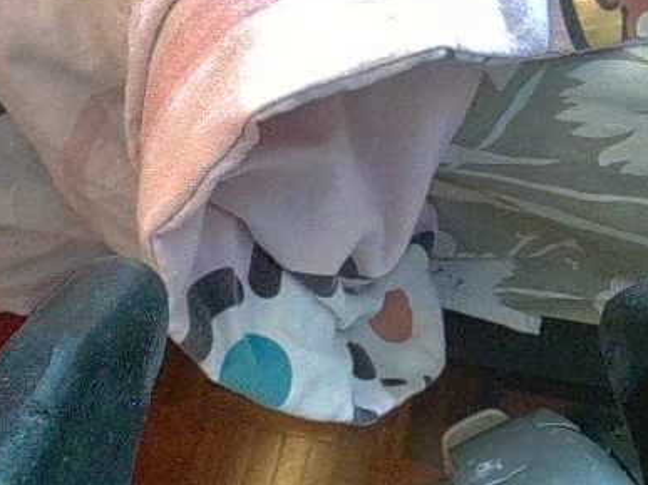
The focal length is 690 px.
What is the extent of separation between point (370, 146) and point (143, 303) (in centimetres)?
12.3

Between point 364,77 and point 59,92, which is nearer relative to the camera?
point 364,77

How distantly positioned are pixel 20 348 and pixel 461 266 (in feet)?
1.043

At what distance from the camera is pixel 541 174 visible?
26.7 centimetres

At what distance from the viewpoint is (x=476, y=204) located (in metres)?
0.320

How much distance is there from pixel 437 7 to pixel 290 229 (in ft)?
0.248

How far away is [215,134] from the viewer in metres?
0.133

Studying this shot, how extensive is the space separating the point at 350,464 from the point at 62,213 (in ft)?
1.032

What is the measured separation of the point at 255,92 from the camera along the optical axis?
0.130m

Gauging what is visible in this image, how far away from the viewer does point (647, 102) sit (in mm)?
224

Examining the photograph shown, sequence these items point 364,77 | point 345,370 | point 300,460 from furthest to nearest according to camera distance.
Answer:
point 300,460 > point 345,370 > point 364,77

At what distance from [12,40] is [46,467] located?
222 mm

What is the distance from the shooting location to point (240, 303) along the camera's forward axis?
0.193 m

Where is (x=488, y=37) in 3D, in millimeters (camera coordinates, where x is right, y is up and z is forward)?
(39, 49, 163)

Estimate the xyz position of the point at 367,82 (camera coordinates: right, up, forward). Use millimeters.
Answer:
(9, 32, 137)

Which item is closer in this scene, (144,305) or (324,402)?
(144,305)

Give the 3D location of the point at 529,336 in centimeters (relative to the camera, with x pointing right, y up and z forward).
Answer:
(13.8, -6.3, 44.9)

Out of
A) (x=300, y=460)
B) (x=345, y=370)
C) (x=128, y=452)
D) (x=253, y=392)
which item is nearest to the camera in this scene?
(x=128, y=452)

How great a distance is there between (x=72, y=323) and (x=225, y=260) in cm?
11.3

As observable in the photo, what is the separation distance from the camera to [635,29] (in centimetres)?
20.6

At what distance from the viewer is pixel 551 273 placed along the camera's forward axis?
0.360 meters

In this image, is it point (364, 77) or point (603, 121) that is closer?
point (364, 77)

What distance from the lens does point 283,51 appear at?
0.430 ft
